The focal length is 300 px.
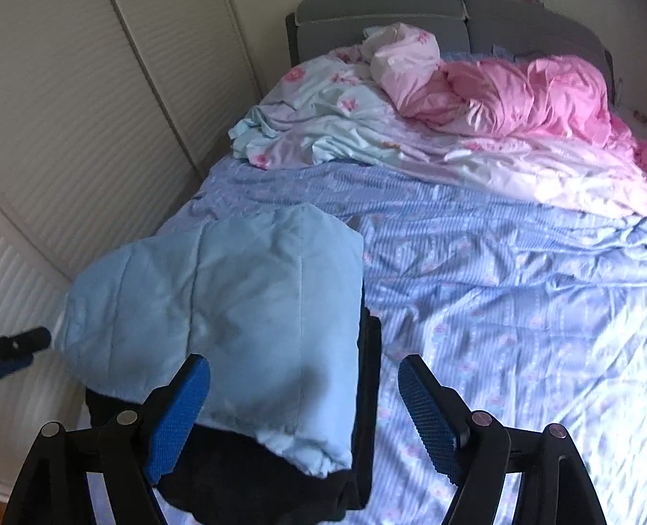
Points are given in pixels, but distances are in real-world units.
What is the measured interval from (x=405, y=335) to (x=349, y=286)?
0.223m

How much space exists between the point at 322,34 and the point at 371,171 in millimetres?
1155

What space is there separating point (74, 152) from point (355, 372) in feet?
3.847

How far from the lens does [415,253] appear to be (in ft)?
1.448

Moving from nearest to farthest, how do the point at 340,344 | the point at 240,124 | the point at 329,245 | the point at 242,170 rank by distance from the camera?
1. the point at 340,344
2. the point at 329,245
3. the point at 242,170
4. the point at 240,124

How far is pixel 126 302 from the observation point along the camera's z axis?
0.578 feet

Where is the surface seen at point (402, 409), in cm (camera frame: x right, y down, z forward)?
(10.2, 18.3, 33.3)

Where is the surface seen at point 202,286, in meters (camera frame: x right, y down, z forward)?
(-0.075, 0.015, 0.173)

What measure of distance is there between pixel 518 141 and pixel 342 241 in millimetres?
568

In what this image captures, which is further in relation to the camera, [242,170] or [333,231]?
[242,170]

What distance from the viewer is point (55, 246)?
2.364 ft

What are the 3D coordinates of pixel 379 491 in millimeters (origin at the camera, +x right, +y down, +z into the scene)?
(74, 275, 277)

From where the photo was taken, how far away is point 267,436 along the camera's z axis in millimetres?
138

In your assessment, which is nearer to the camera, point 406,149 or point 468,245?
point 468,245

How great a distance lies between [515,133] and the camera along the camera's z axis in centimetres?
51.4

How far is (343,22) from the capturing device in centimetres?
112.7

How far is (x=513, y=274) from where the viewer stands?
0.393 metres

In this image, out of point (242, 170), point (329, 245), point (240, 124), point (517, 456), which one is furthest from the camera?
point (240, 124)

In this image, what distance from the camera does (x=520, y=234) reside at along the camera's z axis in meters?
0.417

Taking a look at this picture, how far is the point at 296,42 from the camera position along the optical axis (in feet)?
4.205

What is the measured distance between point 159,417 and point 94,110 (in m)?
1.246

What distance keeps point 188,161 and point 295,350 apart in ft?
4.857
